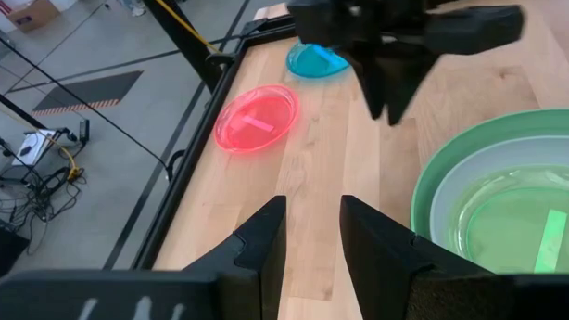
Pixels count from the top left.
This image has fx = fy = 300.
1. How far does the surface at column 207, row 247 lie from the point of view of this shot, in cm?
41.8 cm
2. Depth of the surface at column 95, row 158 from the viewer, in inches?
105.3 in
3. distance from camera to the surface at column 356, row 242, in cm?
8.8 cm
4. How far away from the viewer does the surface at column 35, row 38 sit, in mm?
5403 mm
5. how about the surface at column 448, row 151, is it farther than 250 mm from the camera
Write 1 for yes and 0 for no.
1
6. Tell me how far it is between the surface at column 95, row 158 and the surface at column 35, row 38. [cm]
448.1 cm
